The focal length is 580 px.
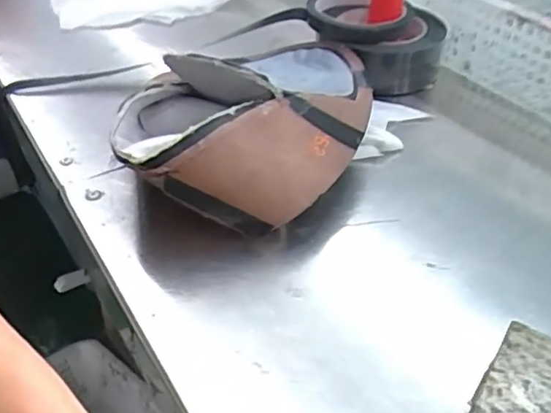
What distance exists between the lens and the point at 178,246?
1.295 feet

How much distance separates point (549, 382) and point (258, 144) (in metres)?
0.21

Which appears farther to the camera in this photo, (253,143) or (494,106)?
(494,106)

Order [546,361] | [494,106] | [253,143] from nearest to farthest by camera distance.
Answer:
[546,361], [253,143], [494,106]

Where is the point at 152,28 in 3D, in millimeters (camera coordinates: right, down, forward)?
(-140, -204, 661)

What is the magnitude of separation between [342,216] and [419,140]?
13.6 cm

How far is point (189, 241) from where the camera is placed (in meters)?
0.40

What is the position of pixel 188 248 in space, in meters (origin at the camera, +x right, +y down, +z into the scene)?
(-0.059, 0.028, 0.394)

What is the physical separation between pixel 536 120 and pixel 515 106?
25 mm

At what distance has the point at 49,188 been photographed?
45.5cm

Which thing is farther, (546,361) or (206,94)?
(206,94)

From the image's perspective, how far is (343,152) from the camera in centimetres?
40.9

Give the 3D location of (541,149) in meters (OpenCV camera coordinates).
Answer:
(0.239, -0.051, 0.525)

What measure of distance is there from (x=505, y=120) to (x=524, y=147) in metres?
0.04

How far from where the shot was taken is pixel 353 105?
0.45 m

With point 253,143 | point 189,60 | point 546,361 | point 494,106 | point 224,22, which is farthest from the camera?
point 224,22

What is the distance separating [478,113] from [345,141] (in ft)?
0.75

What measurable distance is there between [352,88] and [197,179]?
174 mm

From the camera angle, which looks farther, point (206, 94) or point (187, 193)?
point (206, 94)

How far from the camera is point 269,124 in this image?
0.39 meters

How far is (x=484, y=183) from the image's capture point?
0.49 m

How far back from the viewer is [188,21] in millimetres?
661

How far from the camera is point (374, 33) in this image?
0.54 meters
